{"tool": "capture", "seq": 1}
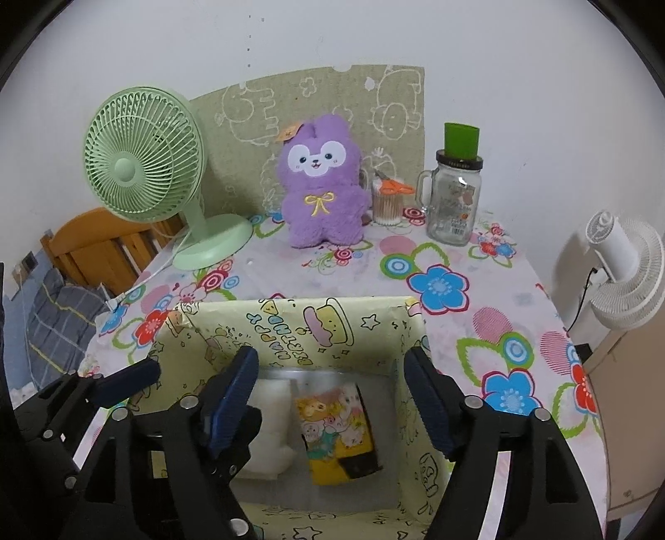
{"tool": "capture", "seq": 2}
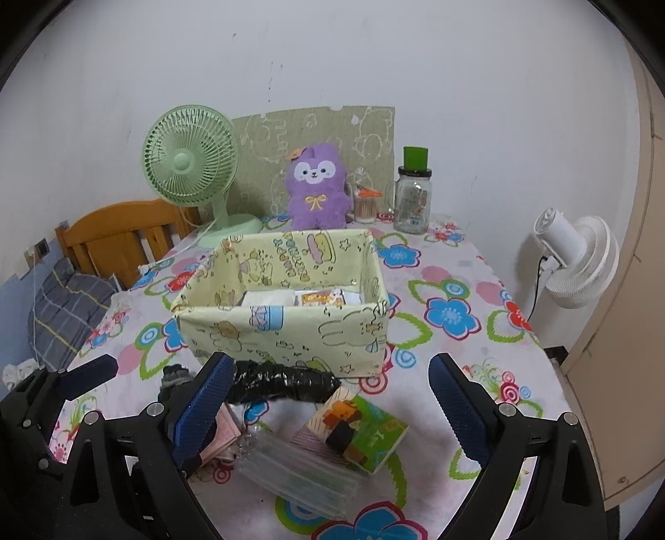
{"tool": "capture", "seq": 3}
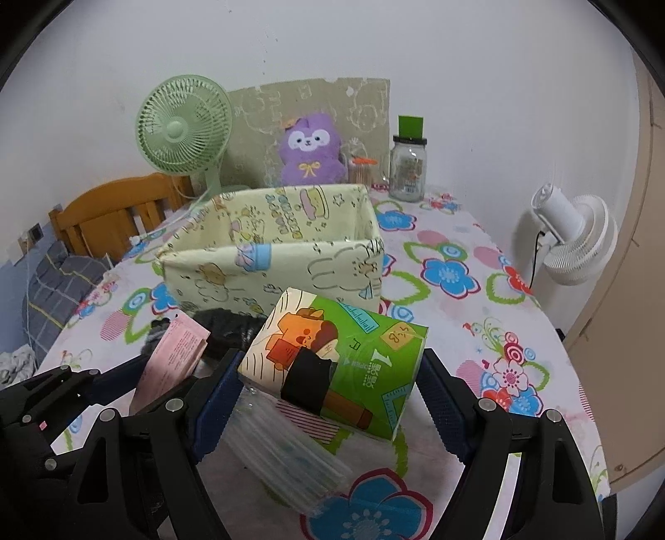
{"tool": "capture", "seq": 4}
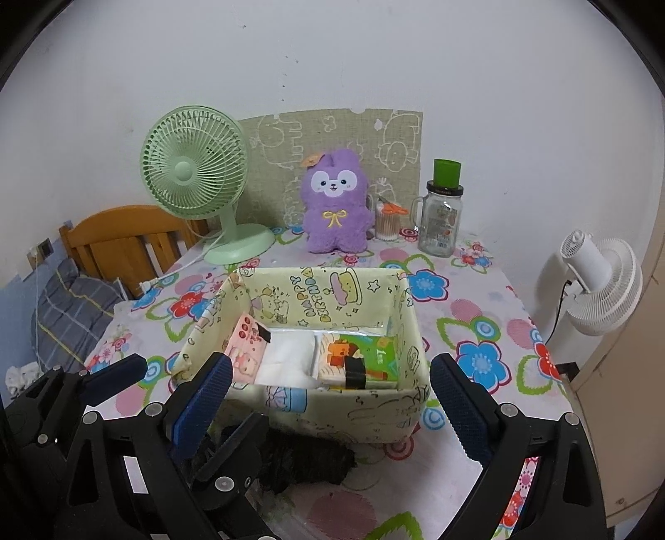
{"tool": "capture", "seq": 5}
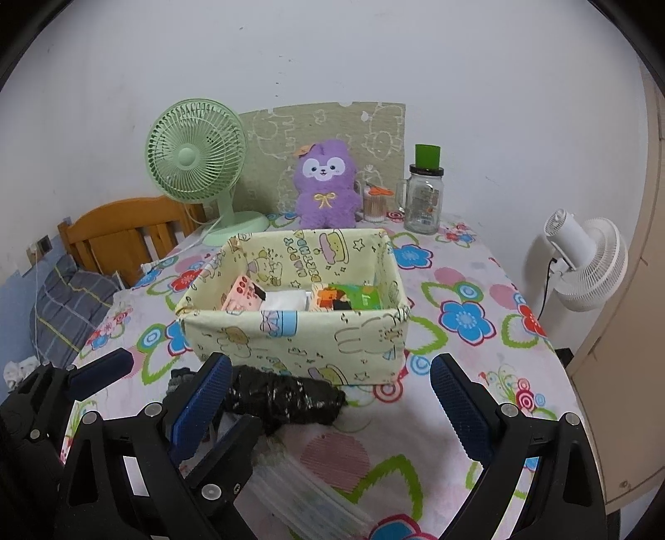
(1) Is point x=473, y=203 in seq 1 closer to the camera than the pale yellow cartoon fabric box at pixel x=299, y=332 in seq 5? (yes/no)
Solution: No
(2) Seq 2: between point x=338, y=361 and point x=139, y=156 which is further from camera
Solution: Point x=139, y=156
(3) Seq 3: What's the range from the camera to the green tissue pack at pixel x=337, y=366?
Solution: 9.8 centimeters
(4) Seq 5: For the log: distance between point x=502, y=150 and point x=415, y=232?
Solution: 35.8 centimeters
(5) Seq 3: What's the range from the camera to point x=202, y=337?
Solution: 13.4 centimeters
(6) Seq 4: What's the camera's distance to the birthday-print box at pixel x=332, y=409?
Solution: 15.4 centimeters
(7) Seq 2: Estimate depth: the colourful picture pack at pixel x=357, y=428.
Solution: 18.1 centimeters
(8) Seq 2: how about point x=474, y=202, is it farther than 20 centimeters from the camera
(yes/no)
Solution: Yes
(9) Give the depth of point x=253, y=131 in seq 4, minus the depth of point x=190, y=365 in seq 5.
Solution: 23.9 centimeters
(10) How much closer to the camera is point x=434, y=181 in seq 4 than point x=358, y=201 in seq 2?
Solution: 14.3 centimeters
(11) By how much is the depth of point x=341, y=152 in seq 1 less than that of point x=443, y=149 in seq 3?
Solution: 19.0 centimeters
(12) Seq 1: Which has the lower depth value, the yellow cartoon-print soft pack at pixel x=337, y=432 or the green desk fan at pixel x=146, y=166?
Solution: The yellow cartoon-print soft pack
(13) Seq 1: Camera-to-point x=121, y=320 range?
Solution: 32.1 centimeters
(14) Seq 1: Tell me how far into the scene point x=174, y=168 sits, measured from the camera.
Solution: 26.1 centimeters
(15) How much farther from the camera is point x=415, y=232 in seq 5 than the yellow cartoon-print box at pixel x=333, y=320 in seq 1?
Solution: 33.3 centimeters
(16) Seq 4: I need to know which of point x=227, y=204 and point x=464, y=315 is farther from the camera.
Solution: Point x=227, y=204
